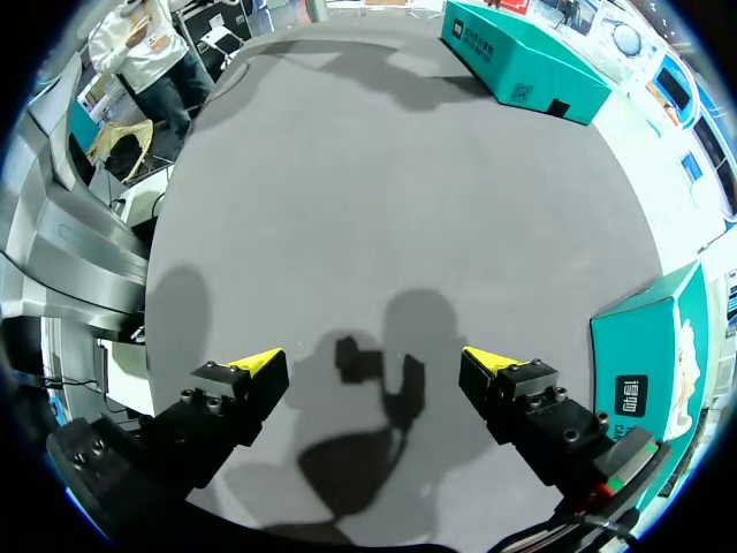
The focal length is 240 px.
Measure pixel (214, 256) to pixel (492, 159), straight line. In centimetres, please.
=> about 39.5 cm
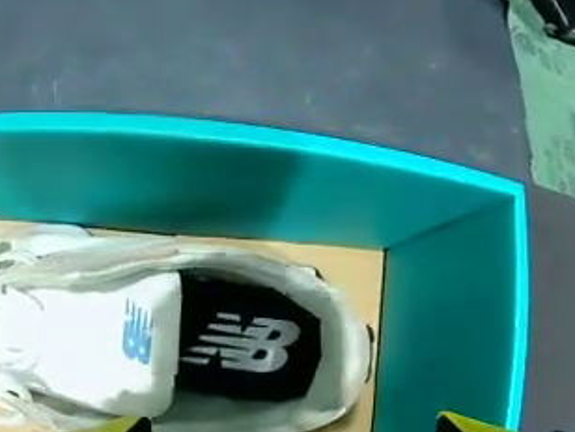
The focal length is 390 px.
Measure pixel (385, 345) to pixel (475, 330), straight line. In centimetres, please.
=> about 9.8 cm
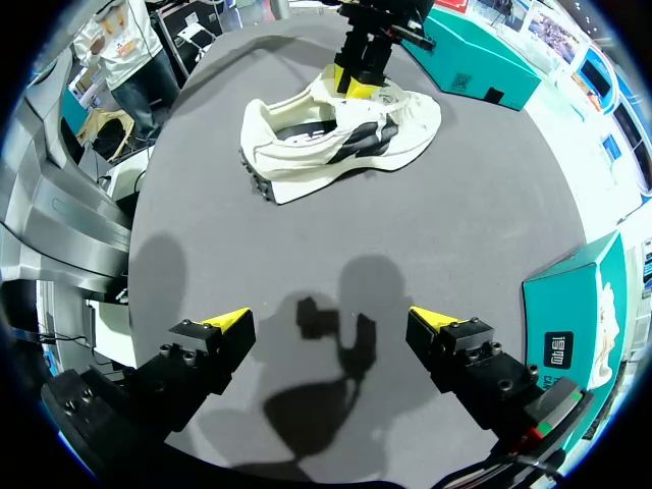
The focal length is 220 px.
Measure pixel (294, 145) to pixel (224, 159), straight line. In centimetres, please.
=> about 16.3 cm
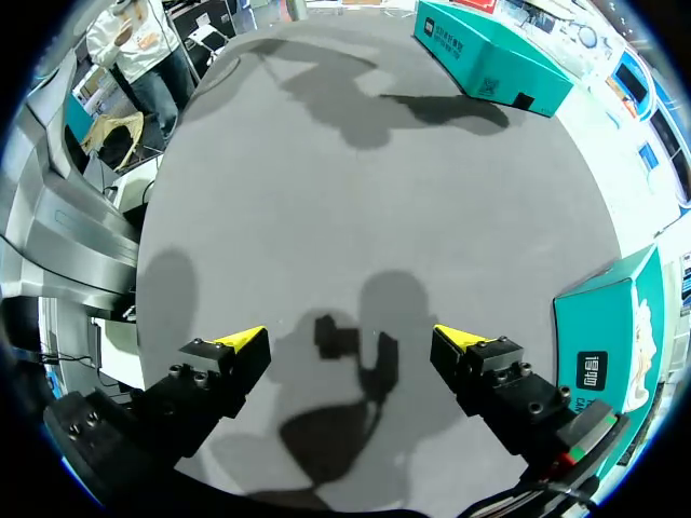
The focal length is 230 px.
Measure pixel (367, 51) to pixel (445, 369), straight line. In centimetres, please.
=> about 61.8 cm
